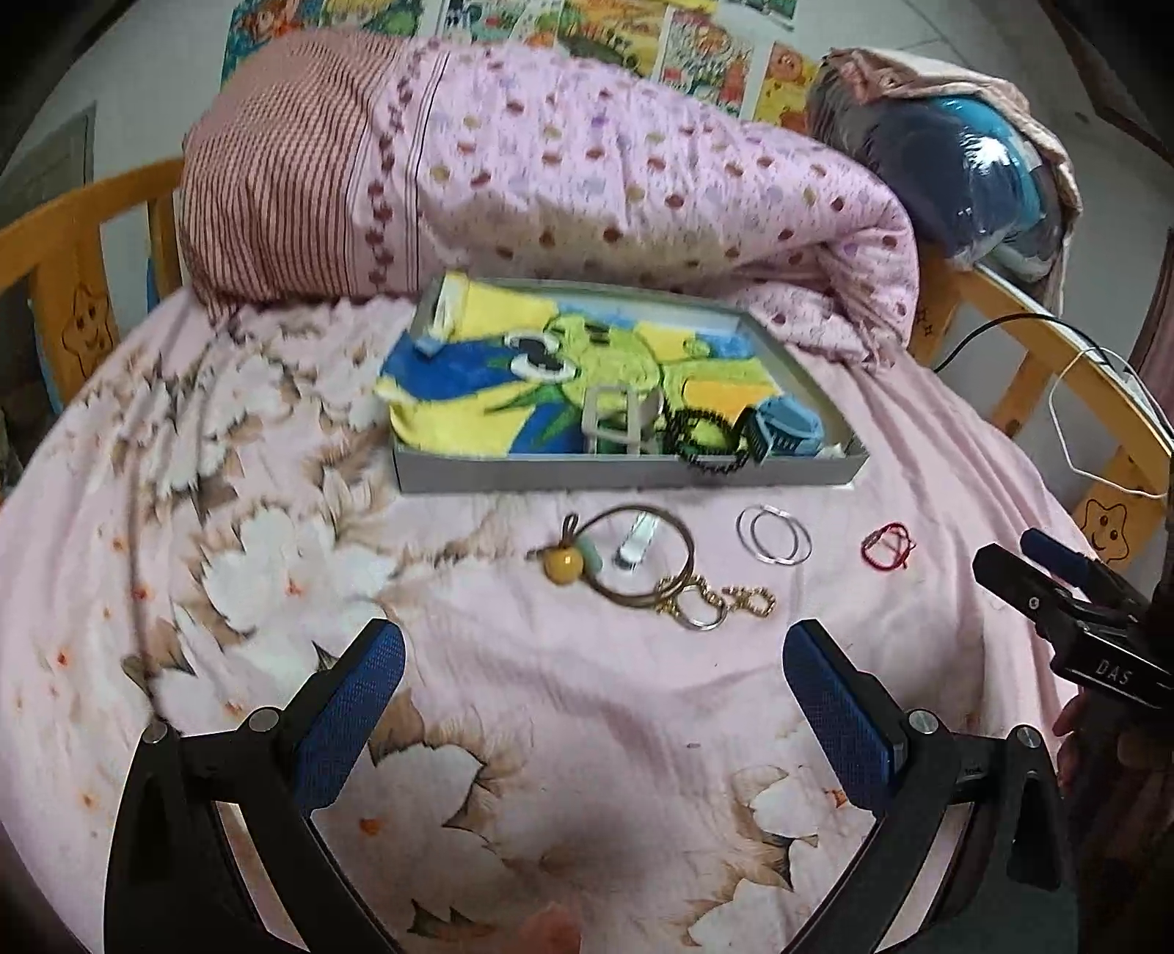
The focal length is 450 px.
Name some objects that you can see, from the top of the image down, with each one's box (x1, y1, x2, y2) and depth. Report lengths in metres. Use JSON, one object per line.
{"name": "pink folded quilt", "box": [181, 31, 918, 362], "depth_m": 0.282}
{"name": "gray shallow box", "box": [391, 280, 868, 493], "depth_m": 0.237}
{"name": "black beaded bracelet", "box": [663, 408, 751, 475], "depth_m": 0.311}
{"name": "silver bangle", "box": [736, 504, 813, 566], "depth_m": 0.271}
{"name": "brown cord necklace", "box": [541, 504, 696, 609], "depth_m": 0.217}
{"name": "red string bracelet", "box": [861, 522, 916, 572], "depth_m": 0.293}
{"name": "gold chain bracelet", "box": [655, 575, 776, 631], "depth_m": 0.239}

